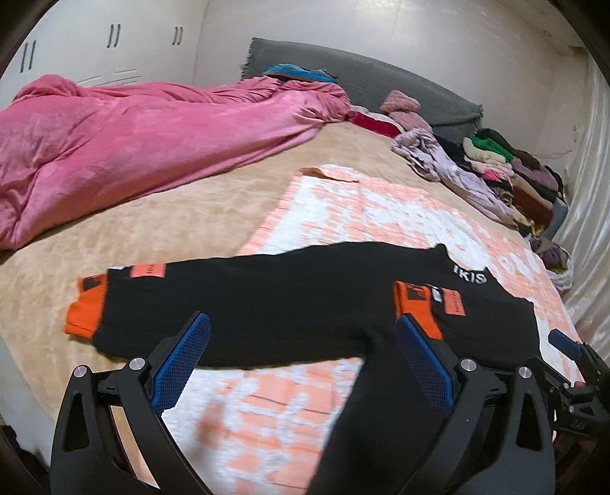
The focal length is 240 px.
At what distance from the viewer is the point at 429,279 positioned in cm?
30.1

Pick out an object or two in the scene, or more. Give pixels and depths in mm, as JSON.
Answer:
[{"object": "unfolded sleeve", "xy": [228, 300], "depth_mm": 228}]

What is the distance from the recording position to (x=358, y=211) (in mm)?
445

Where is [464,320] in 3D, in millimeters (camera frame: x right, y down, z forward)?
(226, 98, 261)

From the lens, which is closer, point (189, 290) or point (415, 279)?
point (189, 290)

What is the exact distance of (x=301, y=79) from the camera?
55.75 inches

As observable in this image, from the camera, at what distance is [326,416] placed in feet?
0.536

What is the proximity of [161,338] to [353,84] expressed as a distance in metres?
2.058

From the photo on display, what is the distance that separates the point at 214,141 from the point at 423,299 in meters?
0.493

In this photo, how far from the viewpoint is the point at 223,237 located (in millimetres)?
311

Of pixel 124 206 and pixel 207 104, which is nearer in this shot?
pixel 124 206

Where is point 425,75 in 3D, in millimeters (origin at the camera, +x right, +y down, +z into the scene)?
(1088, -1563, 1426)

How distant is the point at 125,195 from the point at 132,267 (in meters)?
0.207

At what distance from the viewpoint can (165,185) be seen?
0.388 metres

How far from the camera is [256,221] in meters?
0.352

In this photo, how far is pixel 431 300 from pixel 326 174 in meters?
0.385

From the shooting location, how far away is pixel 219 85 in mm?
1910

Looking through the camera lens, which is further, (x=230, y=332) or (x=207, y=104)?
(x=207, y=104)
